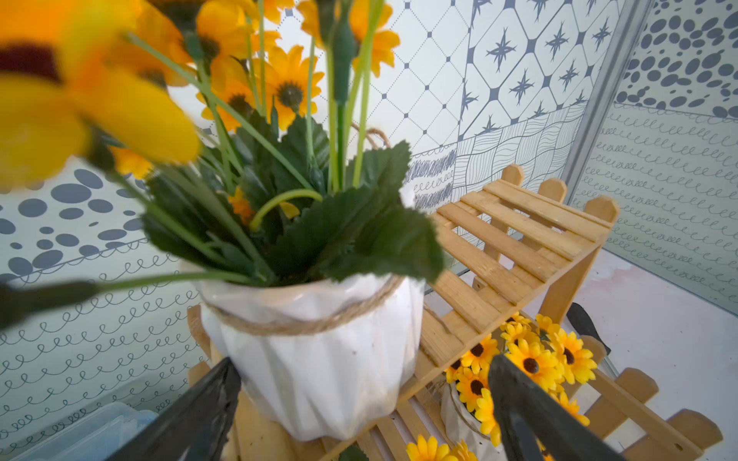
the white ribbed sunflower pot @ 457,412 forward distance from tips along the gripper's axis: 102 millimeters
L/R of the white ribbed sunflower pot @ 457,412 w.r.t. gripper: Right
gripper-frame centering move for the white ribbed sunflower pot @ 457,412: 102 millimeters to the right and 210 millimeters down
